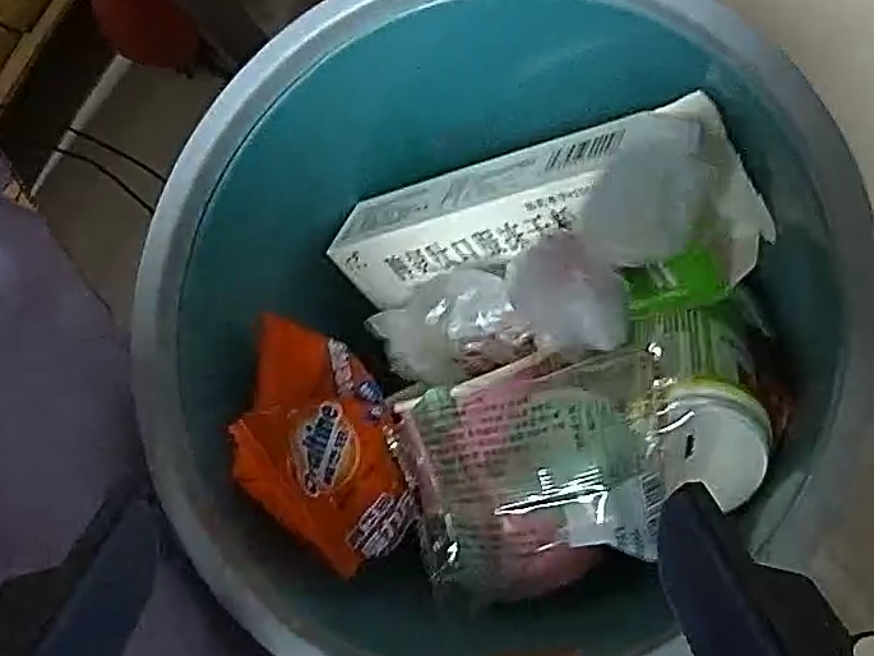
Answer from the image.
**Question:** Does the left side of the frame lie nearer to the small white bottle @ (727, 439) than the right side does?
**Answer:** no

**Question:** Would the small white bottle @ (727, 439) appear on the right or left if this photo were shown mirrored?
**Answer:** left

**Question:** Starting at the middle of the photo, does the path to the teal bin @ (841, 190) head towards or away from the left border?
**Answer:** away from

